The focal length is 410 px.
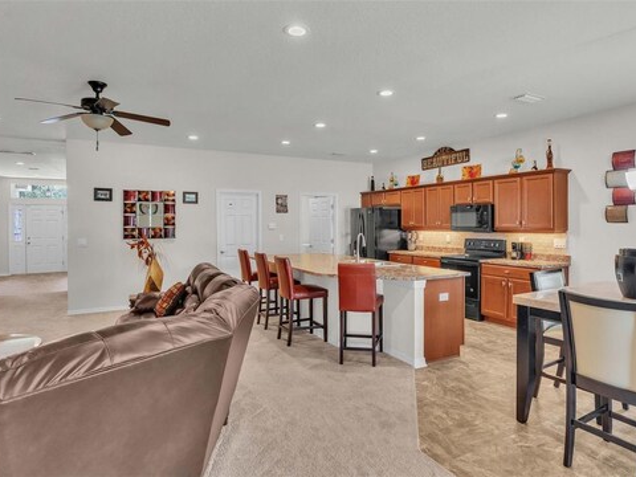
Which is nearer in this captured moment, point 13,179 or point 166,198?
point 166,198

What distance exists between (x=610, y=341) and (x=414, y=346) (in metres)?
1.94

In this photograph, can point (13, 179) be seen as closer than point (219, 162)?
No

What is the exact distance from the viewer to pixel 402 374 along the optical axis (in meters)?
3.60

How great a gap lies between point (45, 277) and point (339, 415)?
35.1ft

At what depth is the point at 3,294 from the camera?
8.11 meters

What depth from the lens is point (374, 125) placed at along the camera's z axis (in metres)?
5.31

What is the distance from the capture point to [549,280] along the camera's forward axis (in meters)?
3.14

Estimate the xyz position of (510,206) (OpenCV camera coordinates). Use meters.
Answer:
(2.60, -0.44, 5.49)

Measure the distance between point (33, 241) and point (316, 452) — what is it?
12066mm

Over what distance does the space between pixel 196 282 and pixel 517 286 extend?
3.78 meters

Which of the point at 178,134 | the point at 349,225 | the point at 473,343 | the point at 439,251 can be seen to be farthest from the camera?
the point at 349,225

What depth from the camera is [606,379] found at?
206cm

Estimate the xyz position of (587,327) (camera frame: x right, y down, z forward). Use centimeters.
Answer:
(139, 46, 210)

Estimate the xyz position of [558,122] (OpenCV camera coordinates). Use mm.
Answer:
(3020, -1455, 5111)

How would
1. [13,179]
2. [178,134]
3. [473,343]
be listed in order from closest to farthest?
[473,343]
[178,134]
[13,179]

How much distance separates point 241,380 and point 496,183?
430 cm

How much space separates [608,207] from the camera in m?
4.63

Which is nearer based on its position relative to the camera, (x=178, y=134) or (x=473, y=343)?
(x=473, y=343)

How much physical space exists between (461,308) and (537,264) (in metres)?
1.58

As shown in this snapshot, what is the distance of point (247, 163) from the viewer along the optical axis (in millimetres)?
7341

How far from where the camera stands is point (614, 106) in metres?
4.46

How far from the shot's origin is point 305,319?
4.83 m
